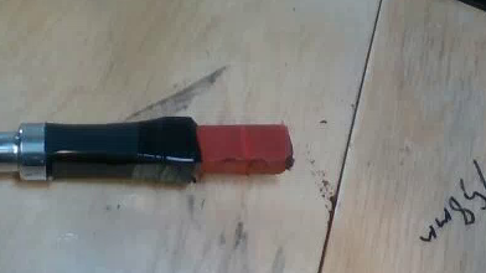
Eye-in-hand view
**longest dimension the handle at (154, 149)
A: 70 millimetres
B: 160 millimetres
C: 47 millimetres
D: 106 millimetres**
A: 70 millimetres

**How far away does the handle at (154, 149) sit from the point where this was shot?
A: 504 millimetres
B: 240 millimetres
C: 165 millimetres
D: 348 millimetres**
D: 348 millimetres

**gripper aperture needed for the handle at (154, 149)?**
26 millimetres

